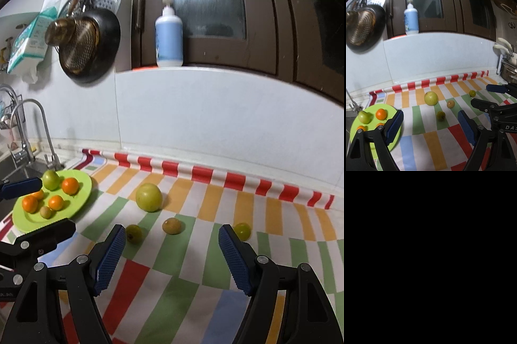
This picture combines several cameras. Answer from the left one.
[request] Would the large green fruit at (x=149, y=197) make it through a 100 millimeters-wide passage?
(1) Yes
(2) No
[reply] 1
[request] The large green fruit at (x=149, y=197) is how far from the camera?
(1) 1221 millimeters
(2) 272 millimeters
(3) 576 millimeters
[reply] 2
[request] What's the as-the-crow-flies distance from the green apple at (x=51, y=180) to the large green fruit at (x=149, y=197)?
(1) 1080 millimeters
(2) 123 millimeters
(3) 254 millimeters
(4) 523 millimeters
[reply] 3
